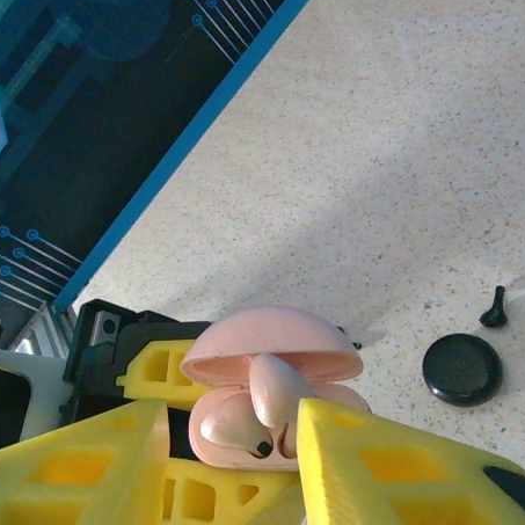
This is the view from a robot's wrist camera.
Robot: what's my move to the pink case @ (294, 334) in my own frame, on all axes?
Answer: 1.6 cm right, then 0.5 cm up, then 2.3 cm forward
